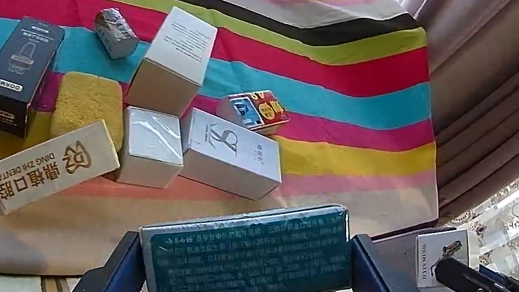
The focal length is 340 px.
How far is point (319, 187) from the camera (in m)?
0.35
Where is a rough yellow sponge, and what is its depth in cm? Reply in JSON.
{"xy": [88, 103], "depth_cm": 21.0}
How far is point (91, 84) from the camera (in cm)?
22.1
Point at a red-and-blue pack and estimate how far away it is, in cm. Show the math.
Pixel: (254, 111)
Opposite edges: (226, 96), (287, 121)
Size in the image = sqrt((287 - 226)^2 + (121 - 96)^2) = 66 px
Actual size ≈ 6.5 cm
Distance = focal length * actual size / size in the image = 340 * 6.5 / 66 = 33.5 cm
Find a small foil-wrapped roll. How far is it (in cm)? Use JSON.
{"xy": [113, 33], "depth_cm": 27.2}
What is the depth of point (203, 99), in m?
0.33
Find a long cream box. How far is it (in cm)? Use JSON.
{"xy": [54, 174], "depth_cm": 17.1}
